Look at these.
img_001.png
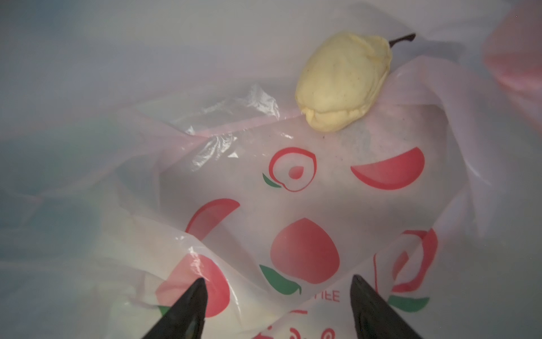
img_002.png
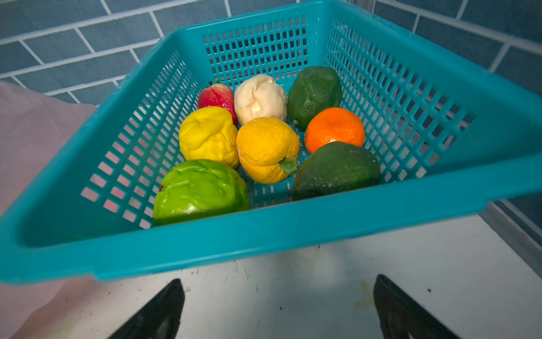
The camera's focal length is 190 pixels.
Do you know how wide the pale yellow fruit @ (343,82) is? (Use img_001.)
Looks like 67 millimetres.
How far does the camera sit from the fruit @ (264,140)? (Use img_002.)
Maybe 168 millimetres.
